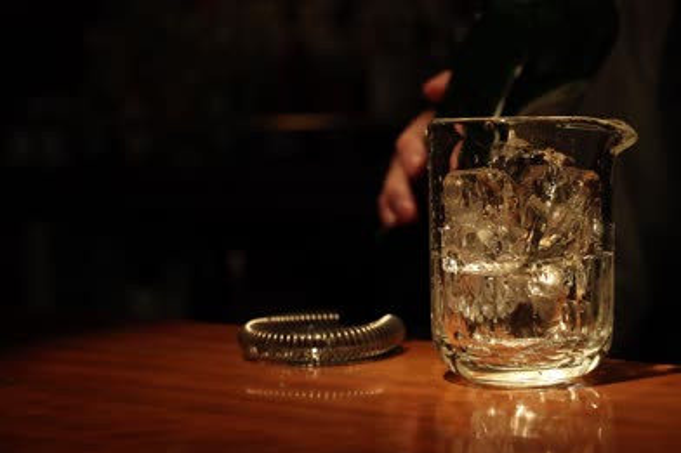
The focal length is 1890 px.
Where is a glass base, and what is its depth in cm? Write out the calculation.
Position in the image: (523, 374)
Endpoints: (454, 372), (598, 363)
Span in the image = sqrt((598 - 454)**2 + (372 - 363)**2) = 144 px
Physical span ~ 6.9 cm
Depth = focal length * physical span / span in the image = 1890 * 6.9 / 144 = 90.6 cm
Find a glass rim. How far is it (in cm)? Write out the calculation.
Position in the image: (560, 122)
Endpoints: (433, 118), (636, 132)
Span in the image = sqrt((636 - 433)**2 + (132 - 118)**2) = 203 px
Physical span ~ 9.9 cm
Depth = focal length * physical span / span in the image = 1890 * 9.9 / 203 = 92.2 cm
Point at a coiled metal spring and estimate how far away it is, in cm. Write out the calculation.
Position in the image: (318, 339)
Endpoints: (238, 339), (403, 337)
Span in the image = sqrt((403 - 238)**2 + (339 - 337)**2) = 165 px
Physical span ~ 8.7 cm
Depth = focal length * physical span / span in the image = 1890 * 8.7 / 165 = 99.7 cm
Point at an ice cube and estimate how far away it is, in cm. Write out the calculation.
Position in the image: (478, 219)
Endpoints: (475, 271), (482, 169)
Span in the image = sqrt((482 - 475)**2 + (271 - 169)**2) = 102 px
Physical span ~ 4.9 cm
Depth = focal length * physical span / span in the image = 1890 * 4.9 / 102 = 90.8 cm
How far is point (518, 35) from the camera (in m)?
1.286
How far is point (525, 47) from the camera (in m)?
1.292
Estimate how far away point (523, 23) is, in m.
1.292
